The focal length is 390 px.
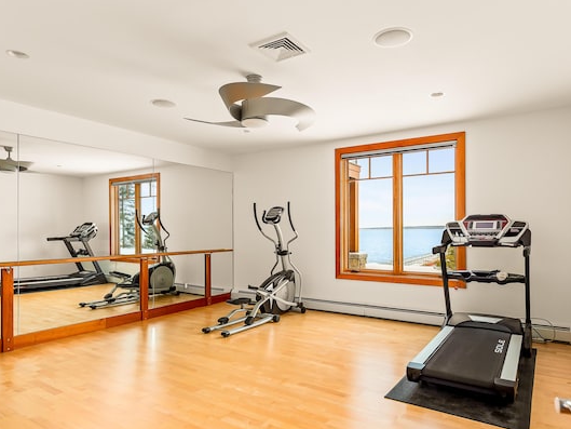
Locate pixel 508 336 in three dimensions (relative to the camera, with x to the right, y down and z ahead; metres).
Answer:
(2.13, 1.16, 3.60)

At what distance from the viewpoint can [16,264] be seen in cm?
421

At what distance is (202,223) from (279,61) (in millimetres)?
3831

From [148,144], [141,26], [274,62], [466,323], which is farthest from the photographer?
[148,144]

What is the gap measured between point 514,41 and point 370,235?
3.46m

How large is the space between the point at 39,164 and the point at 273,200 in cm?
328

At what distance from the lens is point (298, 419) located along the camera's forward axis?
2573mm

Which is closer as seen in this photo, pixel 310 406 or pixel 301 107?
pixel 310 406

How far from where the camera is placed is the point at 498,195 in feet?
15.0

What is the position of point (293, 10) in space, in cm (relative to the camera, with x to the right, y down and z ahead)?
(5, -127, 242)

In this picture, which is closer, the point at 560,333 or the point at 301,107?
the point at 301,107

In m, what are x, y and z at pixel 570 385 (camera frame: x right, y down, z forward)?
(2.31, 1.38, 3.04)

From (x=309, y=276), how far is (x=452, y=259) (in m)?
2.14

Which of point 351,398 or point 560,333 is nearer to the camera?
point 351,398

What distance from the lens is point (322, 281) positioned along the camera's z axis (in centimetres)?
593

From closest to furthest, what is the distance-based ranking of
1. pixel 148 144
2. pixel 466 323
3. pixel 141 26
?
pixel 141 26 < pixel 466 323 < pixel 148 144

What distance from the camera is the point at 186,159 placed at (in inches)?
243

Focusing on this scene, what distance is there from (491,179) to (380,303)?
2159mm

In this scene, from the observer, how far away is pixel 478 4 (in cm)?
233

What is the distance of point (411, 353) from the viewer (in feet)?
12.7

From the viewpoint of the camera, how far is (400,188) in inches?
210

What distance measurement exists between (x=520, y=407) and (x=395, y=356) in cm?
129

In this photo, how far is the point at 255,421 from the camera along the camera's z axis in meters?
2.55
